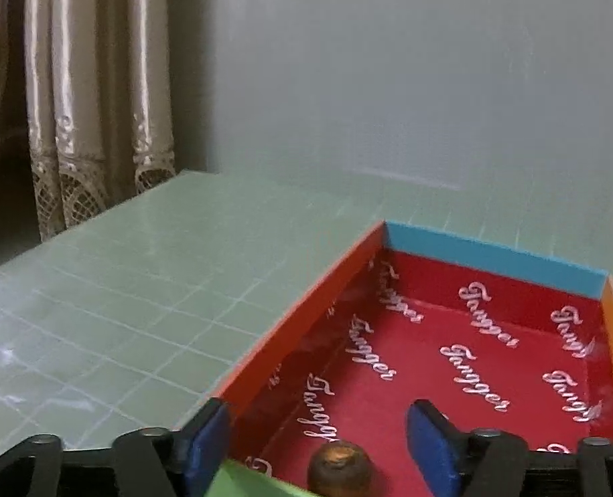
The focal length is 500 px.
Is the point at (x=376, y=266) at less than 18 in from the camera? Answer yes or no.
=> yes
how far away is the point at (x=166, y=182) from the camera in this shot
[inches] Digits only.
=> 24.7
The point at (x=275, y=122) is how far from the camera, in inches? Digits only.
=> 26.0
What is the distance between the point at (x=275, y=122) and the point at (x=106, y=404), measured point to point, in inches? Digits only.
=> 19.1
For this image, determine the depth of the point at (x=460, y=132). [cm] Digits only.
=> 55.5
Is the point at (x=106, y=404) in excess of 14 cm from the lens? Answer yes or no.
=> yes
